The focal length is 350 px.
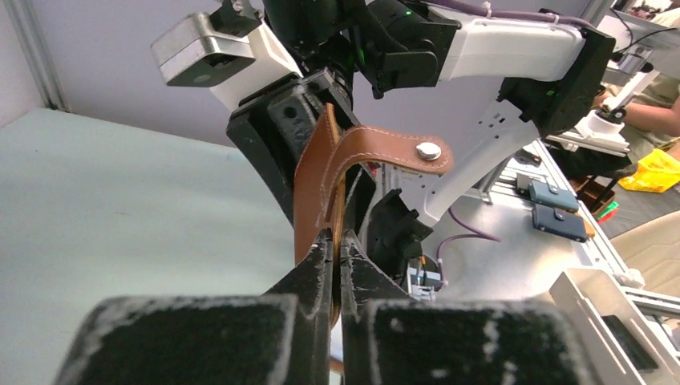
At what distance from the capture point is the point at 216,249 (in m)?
0.56

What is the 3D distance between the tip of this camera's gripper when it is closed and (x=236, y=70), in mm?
123

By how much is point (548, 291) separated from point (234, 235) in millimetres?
577

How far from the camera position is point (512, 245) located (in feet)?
2.36

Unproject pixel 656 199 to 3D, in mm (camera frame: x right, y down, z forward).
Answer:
(2503, 50, 2724)

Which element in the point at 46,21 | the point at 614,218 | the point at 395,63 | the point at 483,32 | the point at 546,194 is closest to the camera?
the point at 395,63

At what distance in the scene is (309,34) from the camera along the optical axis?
0.832ft

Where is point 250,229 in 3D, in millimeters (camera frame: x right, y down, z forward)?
(-162, 65, 607)

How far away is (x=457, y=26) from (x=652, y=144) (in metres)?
1.49

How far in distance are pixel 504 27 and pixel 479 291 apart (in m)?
0.45

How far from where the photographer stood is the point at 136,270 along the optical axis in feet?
1.65

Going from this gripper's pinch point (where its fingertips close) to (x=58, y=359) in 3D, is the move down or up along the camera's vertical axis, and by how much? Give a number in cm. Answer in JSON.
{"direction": "down", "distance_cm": 17.6}

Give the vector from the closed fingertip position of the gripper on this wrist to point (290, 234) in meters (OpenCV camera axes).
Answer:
(-0.091, 0.055, 0.469)

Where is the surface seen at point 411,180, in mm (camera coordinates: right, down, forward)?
(102, -18, 508)

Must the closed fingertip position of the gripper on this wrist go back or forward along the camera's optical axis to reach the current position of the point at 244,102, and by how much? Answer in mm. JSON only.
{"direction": "forward", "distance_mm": 77}

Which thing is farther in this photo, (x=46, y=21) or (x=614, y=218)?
(x=614, y=218)

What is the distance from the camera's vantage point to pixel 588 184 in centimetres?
173.2

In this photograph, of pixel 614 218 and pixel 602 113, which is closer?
pixel 602 113

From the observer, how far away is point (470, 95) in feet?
2.36

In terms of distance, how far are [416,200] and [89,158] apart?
61.6 centimetres

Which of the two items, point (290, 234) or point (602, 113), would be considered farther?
point (602, 113)

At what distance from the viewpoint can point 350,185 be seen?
0.24 metres

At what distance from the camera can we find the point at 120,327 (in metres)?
0.03

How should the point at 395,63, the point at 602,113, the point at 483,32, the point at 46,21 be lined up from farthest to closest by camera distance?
the point at 602,113, the point at 46,21, the point at 483,32, the point at 395,63

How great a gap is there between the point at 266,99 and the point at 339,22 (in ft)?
0.32

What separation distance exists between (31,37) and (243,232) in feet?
1.94

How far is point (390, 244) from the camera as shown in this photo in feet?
1.67
